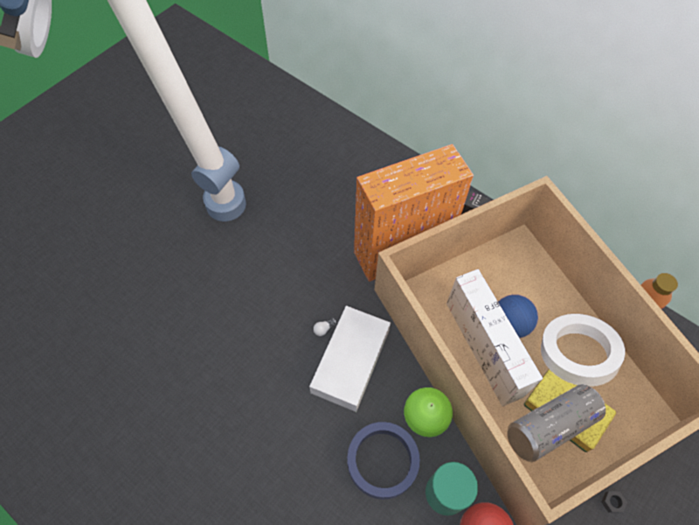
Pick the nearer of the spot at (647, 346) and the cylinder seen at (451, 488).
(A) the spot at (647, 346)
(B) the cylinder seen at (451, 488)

(B)

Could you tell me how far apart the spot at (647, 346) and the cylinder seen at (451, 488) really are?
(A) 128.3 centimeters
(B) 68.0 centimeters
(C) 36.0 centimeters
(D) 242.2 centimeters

(C)

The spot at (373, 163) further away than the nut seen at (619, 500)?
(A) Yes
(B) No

(A)

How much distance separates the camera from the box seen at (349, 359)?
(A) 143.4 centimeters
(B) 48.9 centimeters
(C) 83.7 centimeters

(C)

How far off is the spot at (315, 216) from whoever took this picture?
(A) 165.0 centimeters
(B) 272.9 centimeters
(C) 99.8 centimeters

(C)

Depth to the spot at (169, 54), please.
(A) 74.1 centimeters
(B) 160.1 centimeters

(A)

